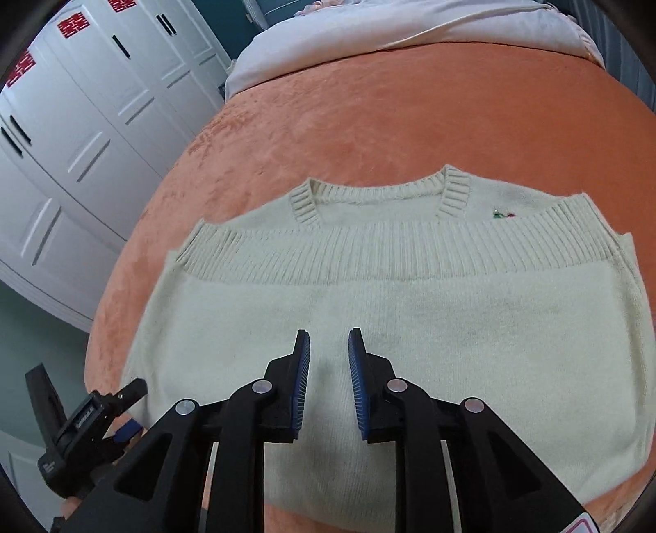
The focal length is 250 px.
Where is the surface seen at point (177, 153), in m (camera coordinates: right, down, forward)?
(-0.861, -0.688, 1.147)

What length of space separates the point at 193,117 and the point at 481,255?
1704mm

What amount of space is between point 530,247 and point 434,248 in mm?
77

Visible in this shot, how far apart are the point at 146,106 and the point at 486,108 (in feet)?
4.894

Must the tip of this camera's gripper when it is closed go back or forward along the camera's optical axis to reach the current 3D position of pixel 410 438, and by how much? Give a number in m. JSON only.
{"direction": "back", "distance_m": 0.073}

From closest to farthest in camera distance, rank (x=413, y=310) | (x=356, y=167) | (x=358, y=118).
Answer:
1. (x=413, y=310)
2. (x=356, y=167)
3. (x=358, y=118)

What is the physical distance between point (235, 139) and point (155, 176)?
36.61 inches

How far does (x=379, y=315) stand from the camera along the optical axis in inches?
6.24

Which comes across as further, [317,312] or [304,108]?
[304,108]

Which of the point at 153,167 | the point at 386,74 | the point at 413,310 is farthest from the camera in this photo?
the point at 153,167

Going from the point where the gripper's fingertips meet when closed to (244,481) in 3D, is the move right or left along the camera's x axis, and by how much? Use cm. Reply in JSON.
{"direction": "left", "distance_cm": 2.0}

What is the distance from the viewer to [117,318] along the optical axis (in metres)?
0.313

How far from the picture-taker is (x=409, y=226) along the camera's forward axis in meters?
0.197

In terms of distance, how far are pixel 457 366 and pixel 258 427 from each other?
11.0 centimetres

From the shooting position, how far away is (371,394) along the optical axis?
0.080 meters

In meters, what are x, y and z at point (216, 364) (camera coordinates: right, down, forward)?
(-0.088, 0.069, 0.178)

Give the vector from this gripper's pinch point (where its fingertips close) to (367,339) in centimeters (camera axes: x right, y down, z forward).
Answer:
(2.2, 0.2, 2.2)

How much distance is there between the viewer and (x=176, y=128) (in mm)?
1098

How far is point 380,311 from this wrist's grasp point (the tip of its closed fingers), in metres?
0.046

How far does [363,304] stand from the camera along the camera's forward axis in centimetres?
16.7

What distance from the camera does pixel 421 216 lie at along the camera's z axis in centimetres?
20.5

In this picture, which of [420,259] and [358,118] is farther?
[358,118]

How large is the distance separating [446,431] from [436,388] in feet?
0.202

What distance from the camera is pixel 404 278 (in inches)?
6.67

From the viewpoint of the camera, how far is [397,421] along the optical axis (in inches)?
2.68

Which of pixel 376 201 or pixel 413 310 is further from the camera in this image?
pixel 376 201

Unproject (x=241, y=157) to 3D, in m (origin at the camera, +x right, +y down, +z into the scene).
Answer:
(-0.158, -0.212, 0.407)
